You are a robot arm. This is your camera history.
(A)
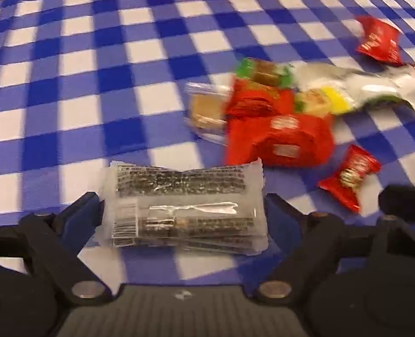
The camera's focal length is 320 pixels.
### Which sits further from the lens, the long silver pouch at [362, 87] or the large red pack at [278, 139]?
the long silver pouch

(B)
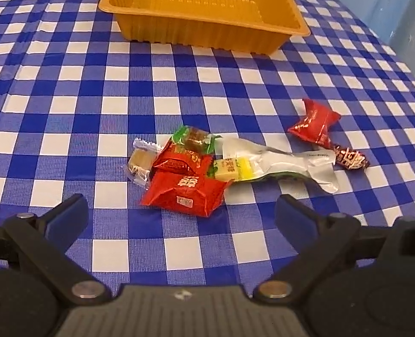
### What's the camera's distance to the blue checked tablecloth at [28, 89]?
308 mm

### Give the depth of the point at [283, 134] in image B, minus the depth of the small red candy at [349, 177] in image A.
165 mm

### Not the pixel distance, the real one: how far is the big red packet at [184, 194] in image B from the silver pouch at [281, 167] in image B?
95 mm

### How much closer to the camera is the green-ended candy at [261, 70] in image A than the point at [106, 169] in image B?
58 mm

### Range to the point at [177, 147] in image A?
195 mm

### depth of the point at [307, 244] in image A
83 mm

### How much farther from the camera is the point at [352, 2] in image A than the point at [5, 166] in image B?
65 mm

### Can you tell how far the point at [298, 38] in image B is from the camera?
477 mm

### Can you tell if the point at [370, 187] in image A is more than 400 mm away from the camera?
no

